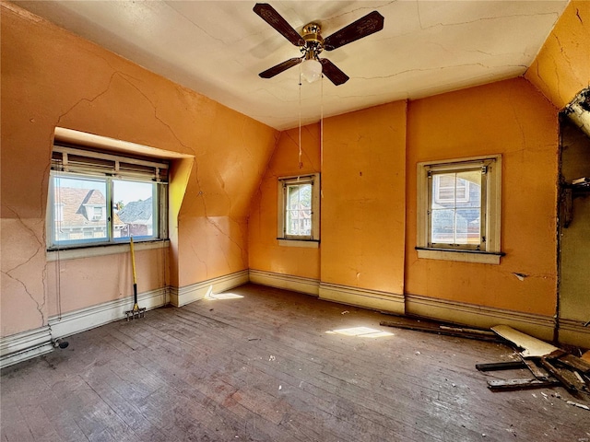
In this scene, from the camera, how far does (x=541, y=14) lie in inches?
64.3

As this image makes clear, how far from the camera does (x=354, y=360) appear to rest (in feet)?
6.94

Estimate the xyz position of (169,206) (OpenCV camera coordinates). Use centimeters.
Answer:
(-185, -21, 346)

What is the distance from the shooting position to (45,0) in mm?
1501

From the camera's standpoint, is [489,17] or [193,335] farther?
[193,335]

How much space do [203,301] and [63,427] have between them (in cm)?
210

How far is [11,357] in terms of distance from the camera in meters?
2.03

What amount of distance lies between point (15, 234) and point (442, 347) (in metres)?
4.09

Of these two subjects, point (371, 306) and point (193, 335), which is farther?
point (371, 306)

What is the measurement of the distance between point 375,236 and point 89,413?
10.2 ft

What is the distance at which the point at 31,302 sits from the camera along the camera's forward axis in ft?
7.17

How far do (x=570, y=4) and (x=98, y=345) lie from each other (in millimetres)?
4644

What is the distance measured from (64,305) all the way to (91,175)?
144 cm

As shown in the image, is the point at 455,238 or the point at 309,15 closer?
the point at 309,15

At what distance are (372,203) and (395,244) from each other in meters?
0.61

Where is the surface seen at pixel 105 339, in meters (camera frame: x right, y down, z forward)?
(-1.98, 1.24, 2.45)

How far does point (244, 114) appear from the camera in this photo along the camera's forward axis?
131 inches

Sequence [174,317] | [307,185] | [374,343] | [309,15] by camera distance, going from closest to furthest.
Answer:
[309,15]
[374,343]
[174,317]
[307,185]

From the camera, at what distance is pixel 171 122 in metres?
2.60

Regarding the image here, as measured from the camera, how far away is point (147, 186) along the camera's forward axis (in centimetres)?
333

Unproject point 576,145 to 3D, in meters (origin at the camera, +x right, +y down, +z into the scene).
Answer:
(2.69, -0.72, 2.24)

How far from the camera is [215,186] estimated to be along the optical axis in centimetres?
359

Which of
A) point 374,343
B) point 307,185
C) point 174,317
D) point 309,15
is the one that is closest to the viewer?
point 309,15
